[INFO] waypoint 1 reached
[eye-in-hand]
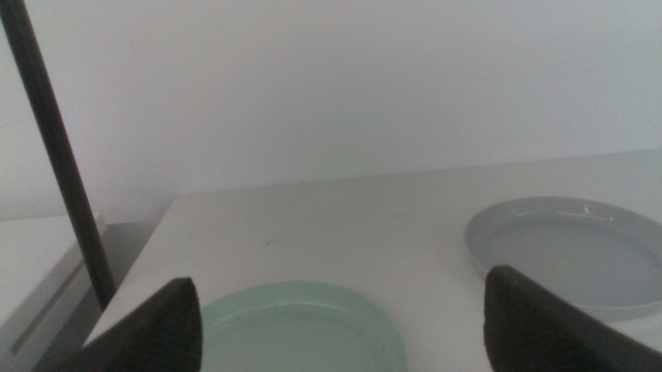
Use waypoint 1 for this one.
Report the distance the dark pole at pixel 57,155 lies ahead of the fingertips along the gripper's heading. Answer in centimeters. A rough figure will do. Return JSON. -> {"answer_cm": 28}
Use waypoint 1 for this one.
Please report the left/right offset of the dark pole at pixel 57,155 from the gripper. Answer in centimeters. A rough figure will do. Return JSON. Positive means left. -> {"left_cm": 23}
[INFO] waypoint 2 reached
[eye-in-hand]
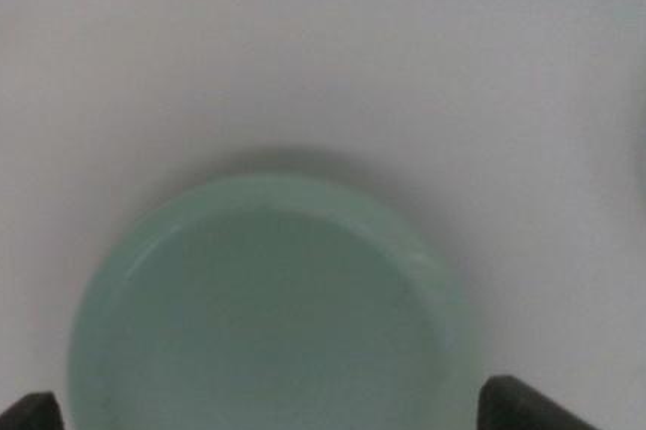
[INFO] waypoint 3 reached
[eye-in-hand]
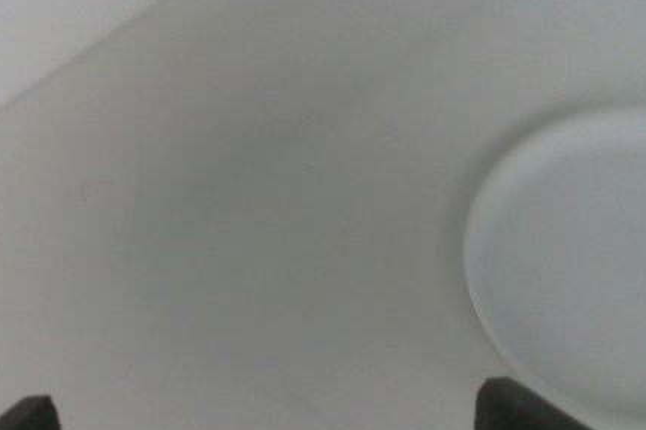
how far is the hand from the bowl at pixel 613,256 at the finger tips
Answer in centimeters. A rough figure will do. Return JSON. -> {"answer_cm": 33}
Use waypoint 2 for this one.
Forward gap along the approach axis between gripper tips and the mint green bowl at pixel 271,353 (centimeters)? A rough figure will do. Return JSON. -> {"answer_cm": 18}
